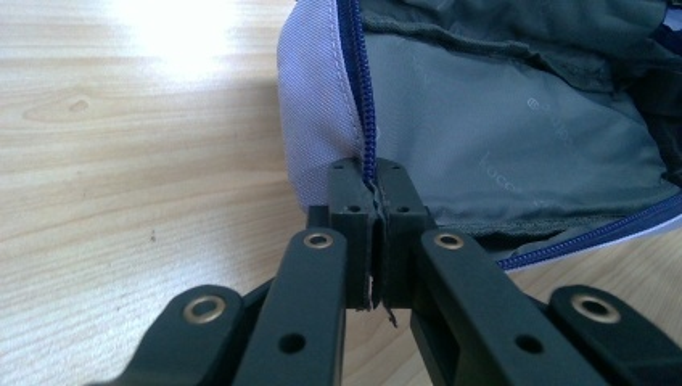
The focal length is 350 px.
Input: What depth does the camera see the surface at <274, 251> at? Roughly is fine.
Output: Roughly 18 centimeters
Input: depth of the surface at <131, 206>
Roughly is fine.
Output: Roughly 17 centimeters
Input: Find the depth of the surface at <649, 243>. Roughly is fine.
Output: Roughly 31 centimeters
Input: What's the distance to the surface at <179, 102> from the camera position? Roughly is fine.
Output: Roughly 21 centimeters
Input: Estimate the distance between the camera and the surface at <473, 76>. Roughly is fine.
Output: Roughly 18 centimeters
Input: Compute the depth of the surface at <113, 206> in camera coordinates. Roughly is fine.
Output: Roughly 17 centimeters
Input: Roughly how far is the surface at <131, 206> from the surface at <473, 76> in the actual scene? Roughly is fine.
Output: Roughly 18 centimeters
